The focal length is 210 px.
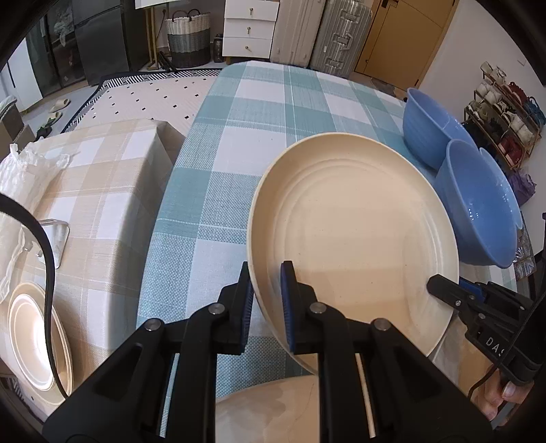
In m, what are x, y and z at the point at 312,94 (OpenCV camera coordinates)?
(0.075, -0.197, 0.301)

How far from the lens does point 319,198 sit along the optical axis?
0.172 m

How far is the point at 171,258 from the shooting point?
0.149 m

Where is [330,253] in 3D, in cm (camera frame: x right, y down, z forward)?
(4.8, 3.0, 15.4)

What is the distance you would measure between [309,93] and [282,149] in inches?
6.29

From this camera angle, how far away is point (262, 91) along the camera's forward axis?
28.4 cm

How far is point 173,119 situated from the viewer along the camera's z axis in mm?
850

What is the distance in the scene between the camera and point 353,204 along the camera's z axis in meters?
0.176

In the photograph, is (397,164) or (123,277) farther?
(123,277)

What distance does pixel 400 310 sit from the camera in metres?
0.136

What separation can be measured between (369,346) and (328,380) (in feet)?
0.095

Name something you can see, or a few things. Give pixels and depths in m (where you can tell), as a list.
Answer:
- beige checked cloth [102,191]: 0.251 m
- large cream plate [355,239]: 0.163 m
- shoe rack [502,116]
- blue checked table [239,143]: 0.219 m

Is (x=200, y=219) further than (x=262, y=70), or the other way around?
(x=262, y=70)

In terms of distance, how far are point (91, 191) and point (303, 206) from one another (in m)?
0.324

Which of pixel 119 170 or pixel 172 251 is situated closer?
pixel 172 251

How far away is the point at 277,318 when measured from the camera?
4.57 inches

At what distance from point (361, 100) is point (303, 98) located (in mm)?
130

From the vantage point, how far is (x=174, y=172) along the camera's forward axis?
0.614 ft
